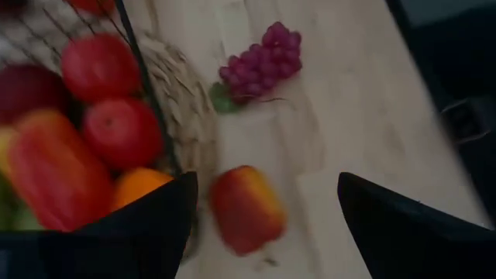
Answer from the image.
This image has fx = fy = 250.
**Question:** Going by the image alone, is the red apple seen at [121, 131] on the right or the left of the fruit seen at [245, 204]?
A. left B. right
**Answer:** A.

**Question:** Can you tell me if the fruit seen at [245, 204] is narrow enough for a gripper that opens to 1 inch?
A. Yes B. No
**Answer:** B.

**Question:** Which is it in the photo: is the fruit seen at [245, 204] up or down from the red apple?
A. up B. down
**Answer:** B.

